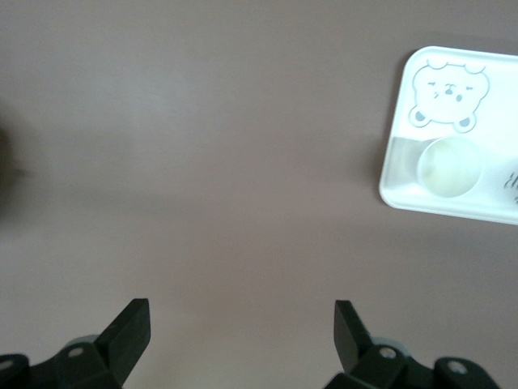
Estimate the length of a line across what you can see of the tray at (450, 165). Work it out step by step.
True span ≈ 22.2 cm
Edge pixels: (447, 214), (466, 50)
Apparent span = √((466 − 447)² + (214 − 50)²) = 165 px
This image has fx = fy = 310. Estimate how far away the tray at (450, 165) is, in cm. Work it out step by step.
Depth = focal length × true span / apparent span = 310 × 22.2 / 165 = 41.7 cm
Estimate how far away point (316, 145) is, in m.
0.455
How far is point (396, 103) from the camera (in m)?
0.434
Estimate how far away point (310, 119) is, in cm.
44.8
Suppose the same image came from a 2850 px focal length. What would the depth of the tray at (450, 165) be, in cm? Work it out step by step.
Depth = focal length × true span / apparent span = 2850 × 22.2 / 165 = 383.5 cm
